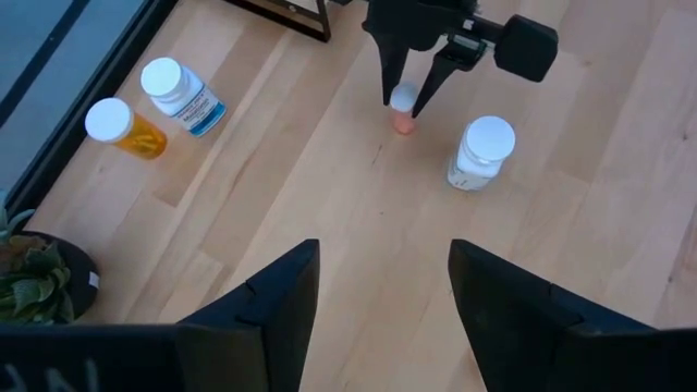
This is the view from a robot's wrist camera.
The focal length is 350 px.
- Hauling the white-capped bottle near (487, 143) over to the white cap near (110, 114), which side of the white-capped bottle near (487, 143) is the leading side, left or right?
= left
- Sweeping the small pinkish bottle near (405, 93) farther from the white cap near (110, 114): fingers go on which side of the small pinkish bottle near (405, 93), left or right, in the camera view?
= left
